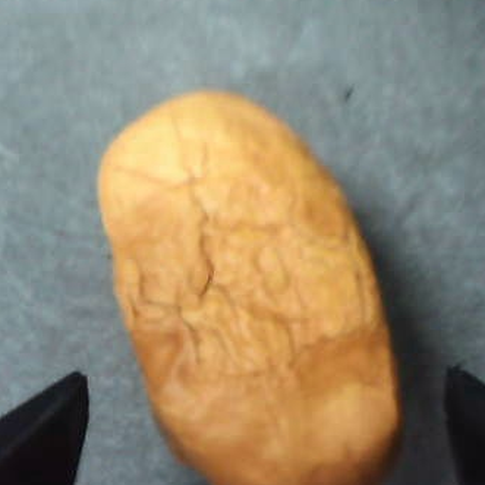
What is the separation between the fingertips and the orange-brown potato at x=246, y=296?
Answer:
Approximately 1.9cm.
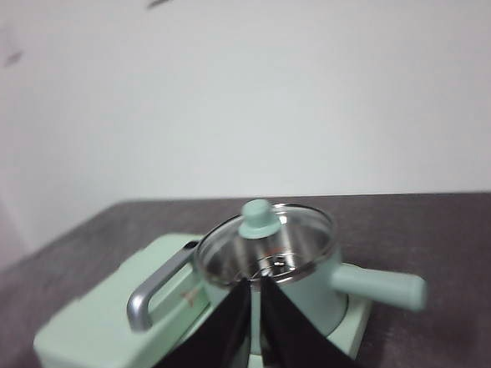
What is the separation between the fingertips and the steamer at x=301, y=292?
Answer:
Approximately 24.2cm.
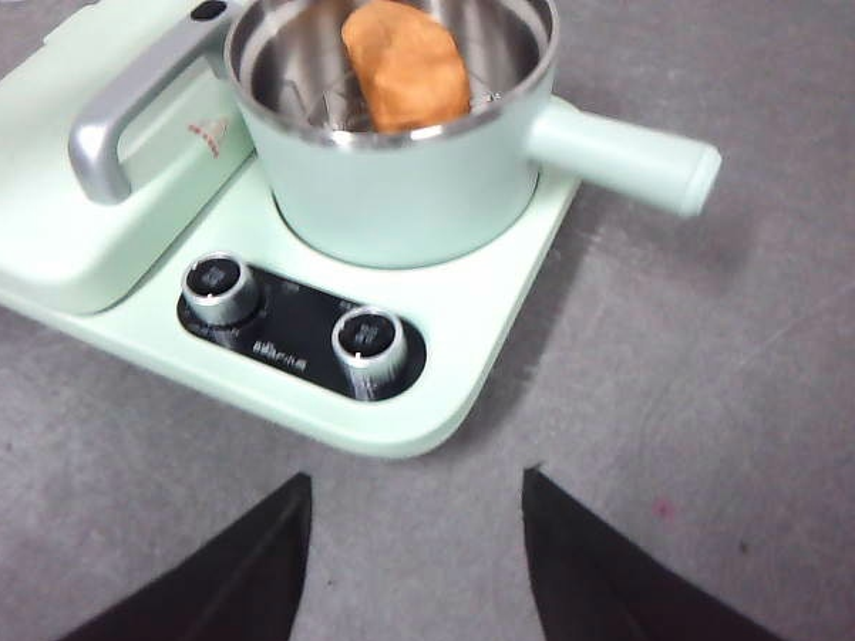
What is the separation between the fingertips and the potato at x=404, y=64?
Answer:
Approximately 23.3cm.
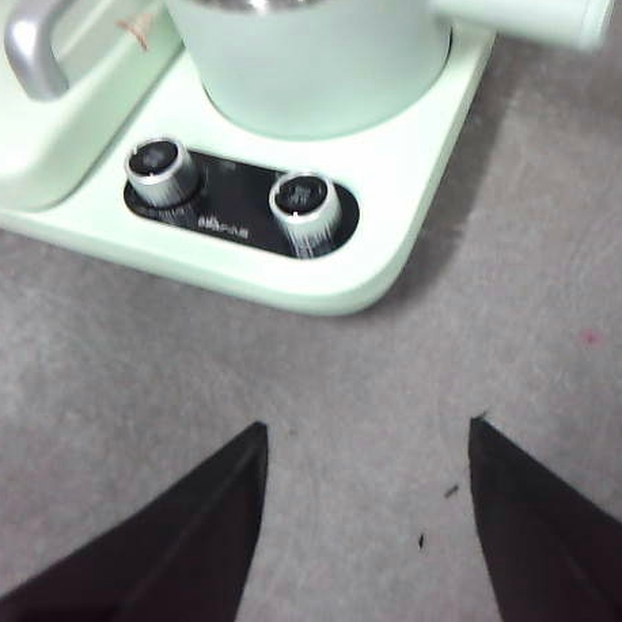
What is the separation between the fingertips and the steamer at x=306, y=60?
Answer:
Approximately 22.3cm.
